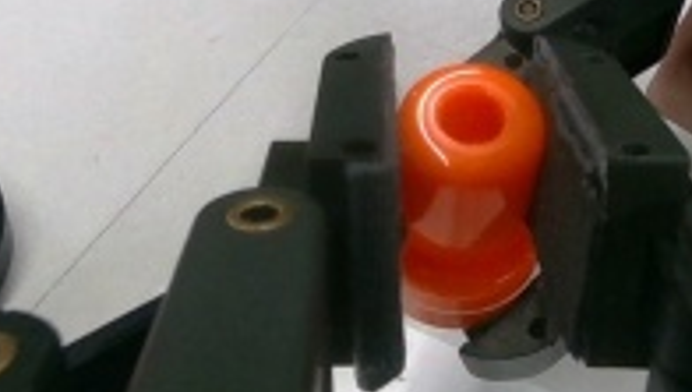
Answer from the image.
Does pixel x=654, y=160 fall at a range of less than 180mm from the camera? (Y/N) Answer: Y.
Which one is closer to the lens, pixel x=142, y=277 or pixel x=213, y=326, in this image? Answer: Pixel x=213, y=326.
Looking at this photo, what's the depth of pixel x=344, y=1? Answer: 281mm.
distance from camera to pixel x=609, y=298? Answer: 78mm.
I want to know how far pixel x=344, y=1 is from pixel x=654, y=160. Answer: 221mm.
Give me the direct distance from pixel x=213, y=326 to pixel x=609, y=298. Answer: 41mm.
